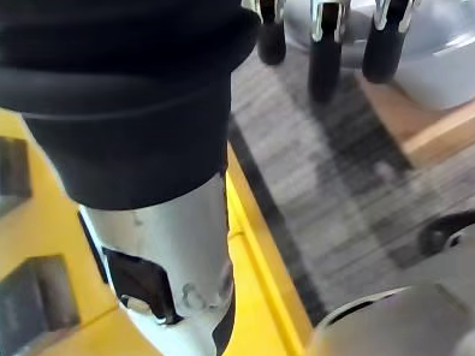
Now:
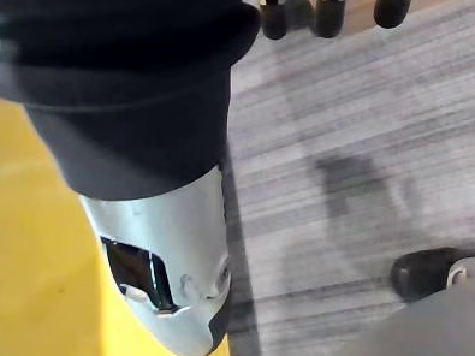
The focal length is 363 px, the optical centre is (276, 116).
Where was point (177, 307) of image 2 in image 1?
on the gripper
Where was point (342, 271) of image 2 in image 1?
out of view
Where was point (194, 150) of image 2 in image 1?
on the gripper
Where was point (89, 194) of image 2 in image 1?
on the gripper
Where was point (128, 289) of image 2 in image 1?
on the gripper
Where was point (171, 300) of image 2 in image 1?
on the gripper
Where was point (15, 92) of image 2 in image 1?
on the gripper
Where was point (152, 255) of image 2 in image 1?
on the gripper
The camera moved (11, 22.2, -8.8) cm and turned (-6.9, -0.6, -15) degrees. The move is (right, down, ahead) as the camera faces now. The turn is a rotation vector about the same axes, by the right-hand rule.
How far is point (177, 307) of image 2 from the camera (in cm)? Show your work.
Match in image 1: it moves with the camera, so can't triangulate
Depth by eye: about 10.0 cm
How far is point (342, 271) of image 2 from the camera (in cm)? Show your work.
Match in image 1: out of view, so can't triangulate
Depth by eye: about 57.9 cm
